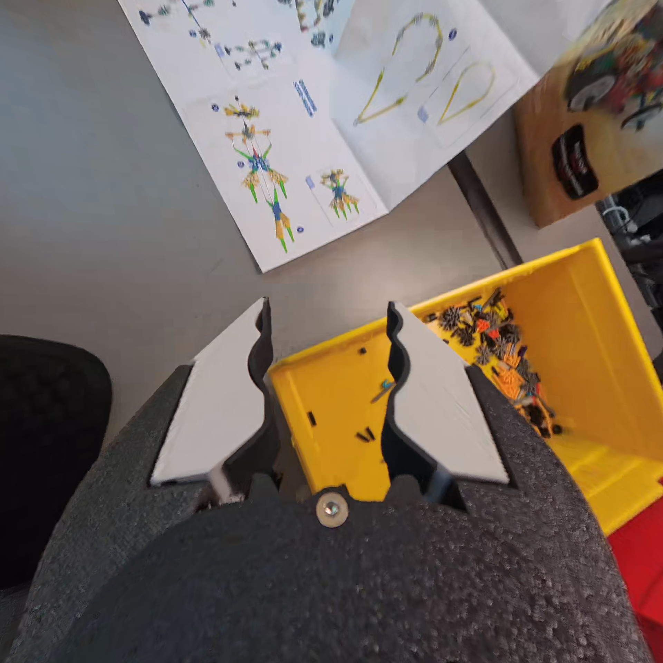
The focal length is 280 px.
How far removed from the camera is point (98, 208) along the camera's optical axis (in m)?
0.252

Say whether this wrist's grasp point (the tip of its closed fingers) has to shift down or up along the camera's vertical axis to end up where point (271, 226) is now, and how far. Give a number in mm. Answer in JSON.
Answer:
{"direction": "up", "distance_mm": 91}

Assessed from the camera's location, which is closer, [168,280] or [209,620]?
[209,620]

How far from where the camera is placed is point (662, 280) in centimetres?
127.9

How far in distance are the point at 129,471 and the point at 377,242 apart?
0.952 ft

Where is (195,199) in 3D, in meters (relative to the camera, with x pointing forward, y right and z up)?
(0.270, -0.132, 0.129)

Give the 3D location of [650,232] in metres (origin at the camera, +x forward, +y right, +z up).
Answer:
(1.288, 1.475, 0.457)

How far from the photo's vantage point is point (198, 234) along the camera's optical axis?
0.878 ft

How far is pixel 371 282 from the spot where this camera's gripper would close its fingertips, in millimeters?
156

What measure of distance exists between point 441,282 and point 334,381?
164mm

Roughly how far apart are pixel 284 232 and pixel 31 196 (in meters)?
0.218

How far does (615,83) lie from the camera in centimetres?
25.0

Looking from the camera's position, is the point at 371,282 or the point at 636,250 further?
the point at 636,250

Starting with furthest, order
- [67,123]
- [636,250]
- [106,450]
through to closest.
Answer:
[636,250] > [67,123] > [106,450]

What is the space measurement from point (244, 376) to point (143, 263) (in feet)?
0.773

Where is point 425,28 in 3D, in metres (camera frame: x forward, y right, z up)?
(0.243, 0.083, 0.265)

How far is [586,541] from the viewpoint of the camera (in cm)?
5.1

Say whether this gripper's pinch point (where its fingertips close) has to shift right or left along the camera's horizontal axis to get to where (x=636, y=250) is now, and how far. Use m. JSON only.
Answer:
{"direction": "right", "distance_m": 0.400}

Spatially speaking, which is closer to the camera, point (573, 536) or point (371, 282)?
point (573, 536)

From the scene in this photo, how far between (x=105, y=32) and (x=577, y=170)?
0.487 m

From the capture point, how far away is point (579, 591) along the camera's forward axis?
45mm

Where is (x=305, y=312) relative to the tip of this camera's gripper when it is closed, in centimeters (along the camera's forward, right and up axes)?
(12.8, -2.6, 0.5)

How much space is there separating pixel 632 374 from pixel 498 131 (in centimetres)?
31.3

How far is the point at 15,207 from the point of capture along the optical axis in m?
0.239

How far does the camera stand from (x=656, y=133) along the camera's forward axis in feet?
0.739

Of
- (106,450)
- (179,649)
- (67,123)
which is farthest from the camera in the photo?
(67,123)

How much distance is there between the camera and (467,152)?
339 mm
